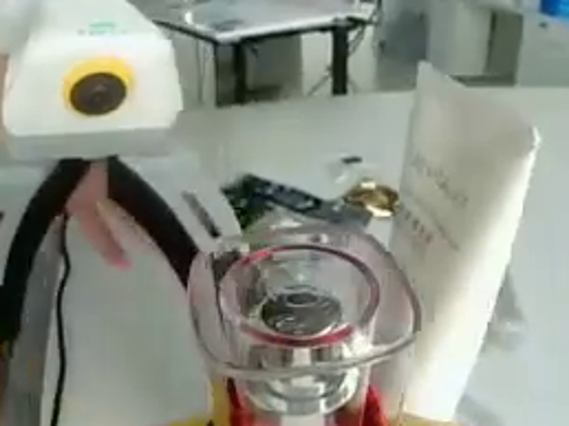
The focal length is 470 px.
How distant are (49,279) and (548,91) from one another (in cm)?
94.3

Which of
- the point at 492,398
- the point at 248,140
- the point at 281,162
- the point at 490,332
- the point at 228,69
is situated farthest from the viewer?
the point at 228,69

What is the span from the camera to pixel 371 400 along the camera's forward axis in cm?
8.4

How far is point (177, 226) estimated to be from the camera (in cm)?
20.4

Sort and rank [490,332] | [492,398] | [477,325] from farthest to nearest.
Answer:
[490,332] > [492,398] > [477,325]

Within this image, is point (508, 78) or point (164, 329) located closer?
point (164, 329)

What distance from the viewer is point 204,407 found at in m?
0.245

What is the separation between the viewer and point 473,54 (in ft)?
11.348

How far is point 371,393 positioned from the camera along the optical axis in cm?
8.3

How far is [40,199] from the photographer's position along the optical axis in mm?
179

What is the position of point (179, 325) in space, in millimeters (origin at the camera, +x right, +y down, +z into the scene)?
(-71, 75, 303)

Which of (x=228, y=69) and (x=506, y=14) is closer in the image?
(x=228, y=69)

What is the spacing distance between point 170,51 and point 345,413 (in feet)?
0.467

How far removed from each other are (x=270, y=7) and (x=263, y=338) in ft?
2.572

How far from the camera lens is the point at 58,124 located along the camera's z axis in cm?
16.8

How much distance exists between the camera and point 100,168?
8.15 inches

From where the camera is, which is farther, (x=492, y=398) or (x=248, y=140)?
(x=248, y=140)

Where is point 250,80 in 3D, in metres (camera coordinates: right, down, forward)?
(-0.163, -0.620, 2.131)

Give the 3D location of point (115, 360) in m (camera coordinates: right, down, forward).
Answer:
(-0.108, 0.094, 0.275)

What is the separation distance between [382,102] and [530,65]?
2505 millimetres

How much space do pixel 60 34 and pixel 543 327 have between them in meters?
0.331

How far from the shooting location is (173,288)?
0.338 metres

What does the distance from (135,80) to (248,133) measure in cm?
45.1
